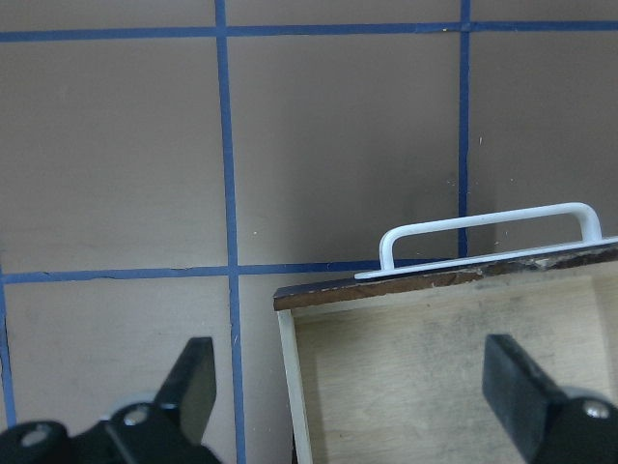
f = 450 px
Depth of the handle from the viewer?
334 mm
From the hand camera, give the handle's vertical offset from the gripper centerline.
16 mm up
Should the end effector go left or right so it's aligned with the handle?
right
